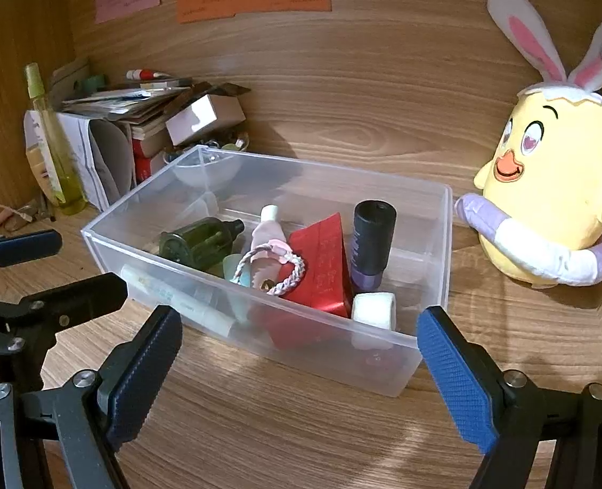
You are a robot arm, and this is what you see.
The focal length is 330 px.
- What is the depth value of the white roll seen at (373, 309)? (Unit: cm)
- 20.1 cm
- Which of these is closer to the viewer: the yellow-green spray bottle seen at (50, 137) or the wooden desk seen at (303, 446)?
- The wooden desk
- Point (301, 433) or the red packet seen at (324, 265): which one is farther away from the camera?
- The red packet seen at (324, 265)
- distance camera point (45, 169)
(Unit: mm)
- 354 mm
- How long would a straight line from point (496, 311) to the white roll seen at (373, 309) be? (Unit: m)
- 0.127 m
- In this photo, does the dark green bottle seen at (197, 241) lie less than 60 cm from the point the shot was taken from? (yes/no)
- Yes
